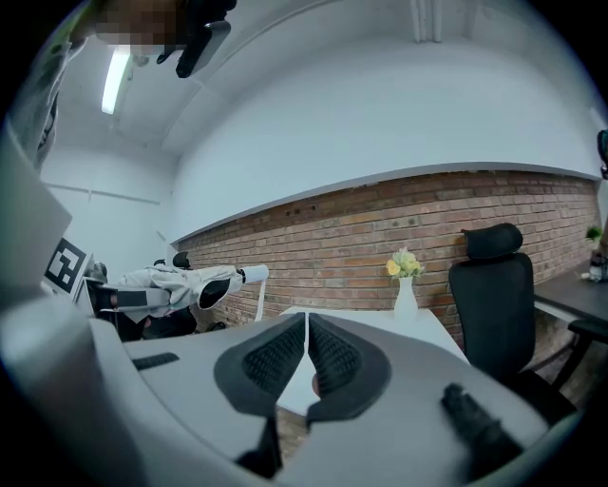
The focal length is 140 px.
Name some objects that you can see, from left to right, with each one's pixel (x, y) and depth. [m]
- black office chair: [180, 261], 1.381 m
- yellow flower bouquet: [404, 263], 0.514 m
- white vase: [406, 306], 0.511 m

